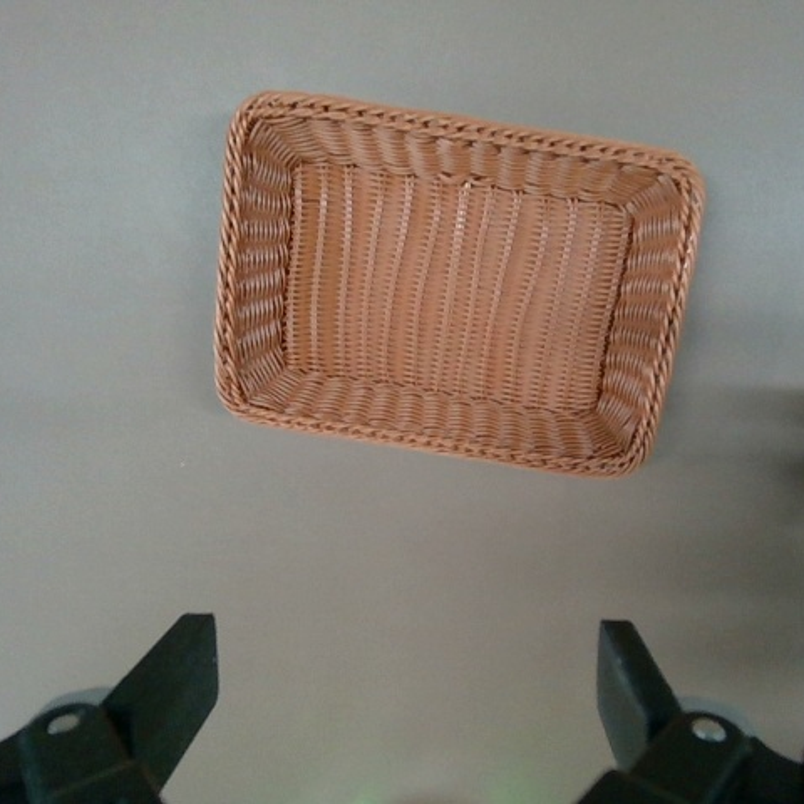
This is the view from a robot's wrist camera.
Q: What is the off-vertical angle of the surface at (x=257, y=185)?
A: 24°.
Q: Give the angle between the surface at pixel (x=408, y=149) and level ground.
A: 65°.
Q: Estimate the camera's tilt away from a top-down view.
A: 15°.
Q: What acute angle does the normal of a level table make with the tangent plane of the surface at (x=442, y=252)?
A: 89°.
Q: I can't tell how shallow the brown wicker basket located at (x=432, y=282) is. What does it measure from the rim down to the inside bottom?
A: 6 centimeters.
